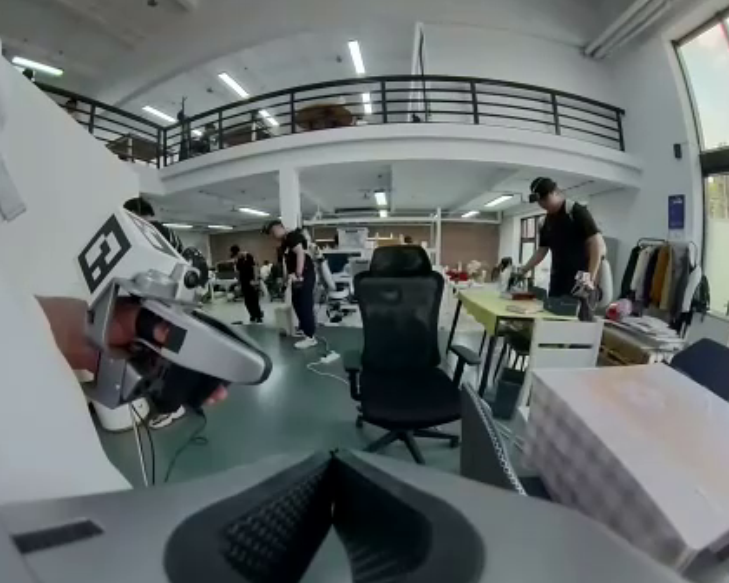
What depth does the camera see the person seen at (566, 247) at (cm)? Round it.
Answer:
Approx. 189 cm
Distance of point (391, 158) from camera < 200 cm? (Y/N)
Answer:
N
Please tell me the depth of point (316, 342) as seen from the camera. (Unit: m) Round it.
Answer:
Approx. 3.25 m
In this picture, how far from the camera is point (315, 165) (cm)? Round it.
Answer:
Approx. 353 cm
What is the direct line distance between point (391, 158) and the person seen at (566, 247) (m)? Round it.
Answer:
Approx. 2.40 m
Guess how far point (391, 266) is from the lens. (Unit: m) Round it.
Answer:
Approx. 1.50 m
